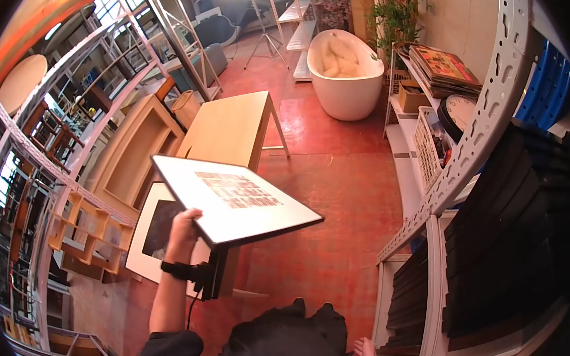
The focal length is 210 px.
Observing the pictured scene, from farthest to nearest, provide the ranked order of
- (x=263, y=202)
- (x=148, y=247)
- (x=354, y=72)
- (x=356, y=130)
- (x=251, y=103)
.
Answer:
(x=354, y=72), (x=356, y=130), (x=251, y=103), (x=148, y=247), (x=263, y=202)

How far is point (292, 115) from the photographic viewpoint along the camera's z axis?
7.408 ft

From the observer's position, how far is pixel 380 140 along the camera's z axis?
181.9cm

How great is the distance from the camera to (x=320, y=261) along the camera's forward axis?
1.352 metres

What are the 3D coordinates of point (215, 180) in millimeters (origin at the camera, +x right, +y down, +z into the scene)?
(-237, 9, 676)

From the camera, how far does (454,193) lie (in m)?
0.378

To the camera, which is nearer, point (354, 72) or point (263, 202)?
point (263, 202)

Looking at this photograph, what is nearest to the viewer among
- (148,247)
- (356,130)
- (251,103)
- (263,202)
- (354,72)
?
(263,202)

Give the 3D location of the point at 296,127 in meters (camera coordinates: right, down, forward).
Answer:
(0.121, -0.537, 2.150)

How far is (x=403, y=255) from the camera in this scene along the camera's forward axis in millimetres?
1179

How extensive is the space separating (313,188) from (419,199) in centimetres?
90.1

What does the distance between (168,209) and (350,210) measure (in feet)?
4.202

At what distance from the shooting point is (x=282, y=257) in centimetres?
141.0

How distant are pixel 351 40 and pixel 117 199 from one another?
320.4 centimetres

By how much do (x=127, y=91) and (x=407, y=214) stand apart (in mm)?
2820

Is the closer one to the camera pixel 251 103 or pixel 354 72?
pixel 251 103

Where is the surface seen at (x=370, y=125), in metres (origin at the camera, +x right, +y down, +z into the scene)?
(0.891, -0.548, 1.978)

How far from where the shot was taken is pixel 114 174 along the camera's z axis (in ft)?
5.140

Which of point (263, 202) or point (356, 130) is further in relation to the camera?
point (356, 130)

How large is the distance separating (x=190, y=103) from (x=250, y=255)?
2020 millimetres

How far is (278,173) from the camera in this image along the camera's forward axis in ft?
6.219

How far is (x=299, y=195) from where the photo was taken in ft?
5.562

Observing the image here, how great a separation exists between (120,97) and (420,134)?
9.039 ft
